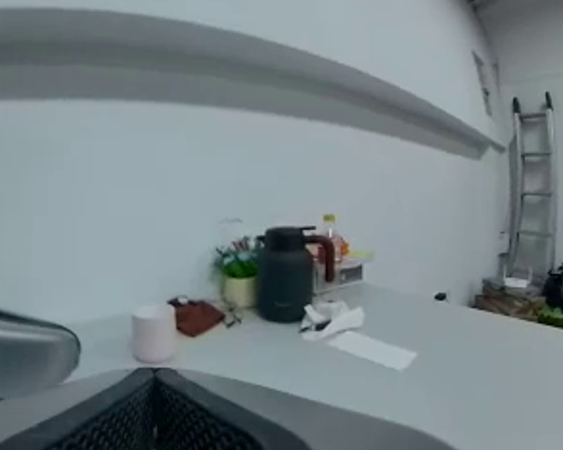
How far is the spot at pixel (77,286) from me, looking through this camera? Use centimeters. Maybe 55.4 cm.
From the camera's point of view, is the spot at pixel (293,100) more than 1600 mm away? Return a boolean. false
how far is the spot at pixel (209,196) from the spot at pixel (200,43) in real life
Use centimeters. Straight line: 41.6 cm.
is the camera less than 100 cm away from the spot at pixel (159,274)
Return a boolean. true
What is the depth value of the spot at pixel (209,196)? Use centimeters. About 78.3 cm from the camera.
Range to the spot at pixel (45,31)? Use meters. The spot at pixel (45,31) sits about 0.416 m away.
